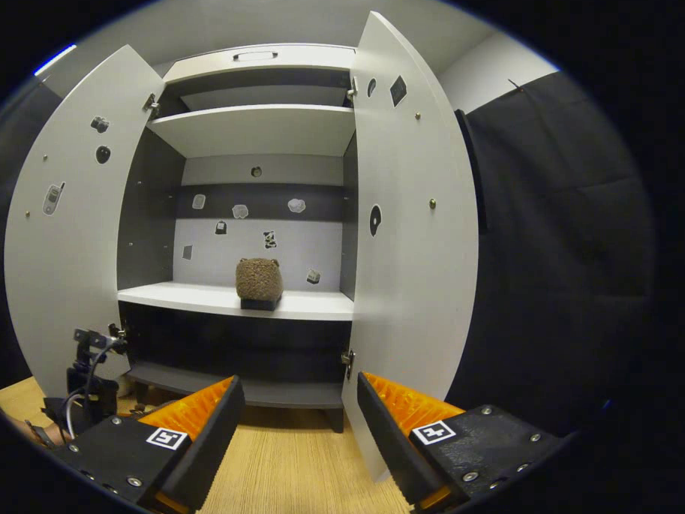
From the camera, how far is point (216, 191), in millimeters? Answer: Around 591 mm.
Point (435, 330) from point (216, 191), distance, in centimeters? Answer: Around 66.1 cm.
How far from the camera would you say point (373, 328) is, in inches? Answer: Around 11.6 in.
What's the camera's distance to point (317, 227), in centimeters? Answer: Around 64.0 cm.
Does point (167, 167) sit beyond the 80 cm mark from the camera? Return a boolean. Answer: False
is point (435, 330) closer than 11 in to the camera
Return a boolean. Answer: True
